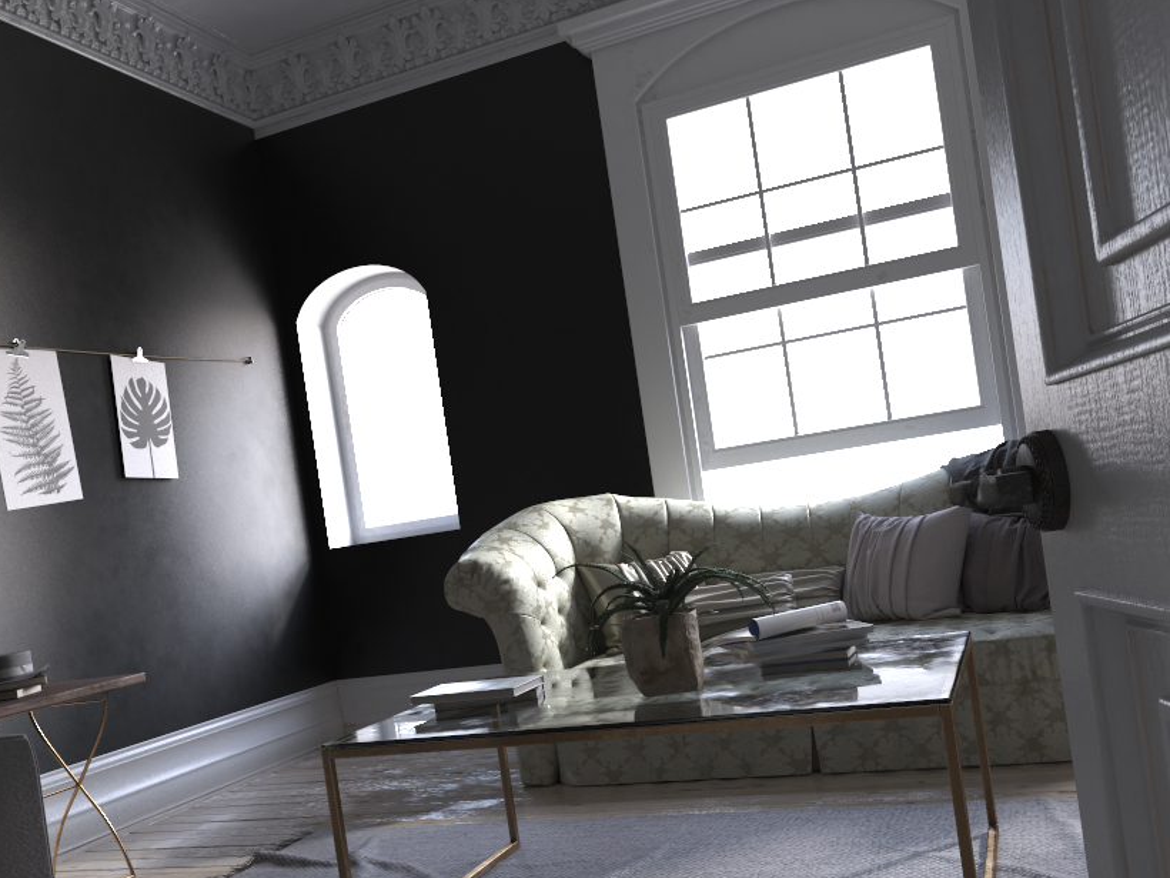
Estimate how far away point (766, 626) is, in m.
3.353
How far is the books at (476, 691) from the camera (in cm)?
341.8
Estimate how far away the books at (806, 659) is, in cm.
338.3
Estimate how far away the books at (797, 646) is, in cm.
339.6
